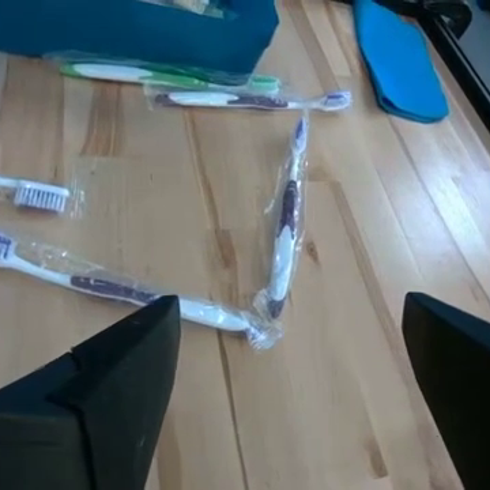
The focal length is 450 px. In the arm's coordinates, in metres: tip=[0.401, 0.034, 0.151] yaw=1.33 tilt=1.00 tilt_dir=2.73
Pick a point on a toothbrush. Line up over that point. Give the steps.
Toothbrush: pixel (334, 102)
Spot straight below the gripper: (205, 446)
Gap right in the image ≈ 0.099 m
Gap up in the image ≈ 0.303 m
Image right, in the arm's axes = (cos(yaw), sin(yaw)) = (cos(1.33), sin(1.33)) = (0.238, 0.971)
Image up, in the arm's axes = (-sin(yaw), cos(yaw)) = (-0.971, 0.238)
Move = gap right × image right + gap up × image up = 0.099 × (0.238, 0.971) + 0.303 × (-0.971, 0.238) = (-0.271, 0.168) m
Goal = tip + move = (0.401, 0.034) + (-0.271, 0.168) = (0.130, 0.202) m
Length of the move = √((-0.271)² + 0.168²) = 0.319 m
Lined up before the move (within 0.02 m)? 0.319 ≥ 0.02, so no
